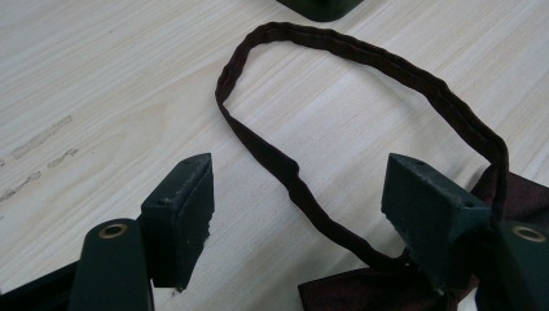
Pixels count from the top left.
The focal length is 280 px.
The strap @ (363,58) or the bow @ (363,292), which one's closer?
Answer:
The bow.
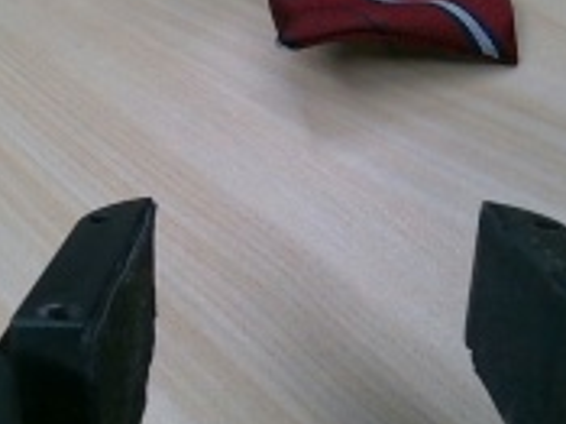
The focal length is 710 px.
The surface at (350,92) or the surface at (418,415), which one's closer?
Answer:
The surface at (418,415).
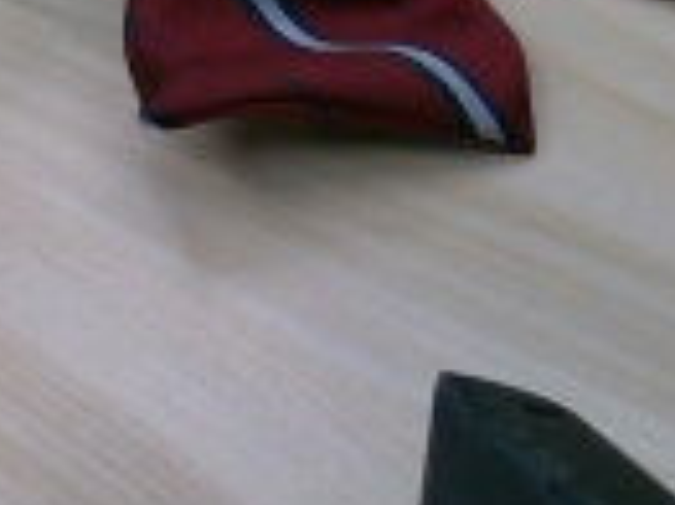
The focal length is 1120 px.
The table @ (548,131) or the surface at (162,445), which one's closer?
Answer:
The surface at (162,445).
